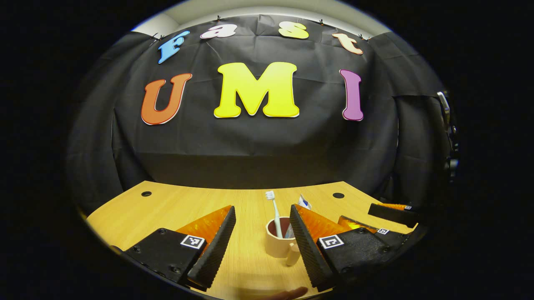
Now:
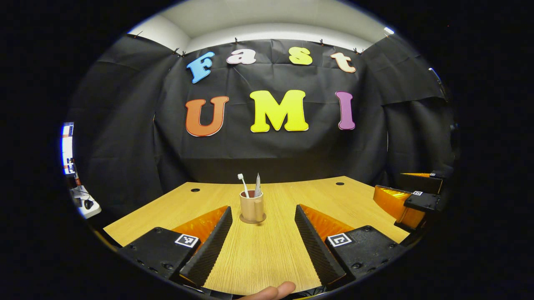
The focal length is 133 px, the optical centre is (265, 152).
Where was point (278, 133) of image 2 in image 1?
[252, 120]
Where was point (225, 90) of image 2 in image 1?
[190, 66]
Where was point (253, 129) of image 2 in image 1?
[217, 113]
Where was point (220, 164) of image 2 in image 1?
[175, 162]
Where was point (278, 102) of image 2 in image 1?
[257, 77]
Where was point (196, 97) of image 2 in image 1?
[157, 78]
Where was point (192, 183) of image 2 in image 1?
[148, 184]
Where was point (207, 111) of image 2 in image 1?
[165, 93]
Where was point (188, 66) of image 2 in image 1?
[160, 47]
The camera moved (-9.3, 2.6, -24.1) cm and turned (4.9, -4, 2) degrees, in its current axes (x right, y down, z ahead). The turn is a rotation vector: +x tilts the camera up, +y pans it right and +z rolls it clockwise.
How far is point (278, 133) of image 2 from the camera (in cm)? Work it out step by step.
Same point in image 1: (252, 120)
Lens distortion: too large to triangulate
Depth by eye: about 76.5 cm
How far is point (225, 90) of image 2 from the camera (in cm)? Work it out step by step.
Same point in image 1: (190, 66)
Lens distortion: too large to triangulate
Depth by eye: about 75.5 cm
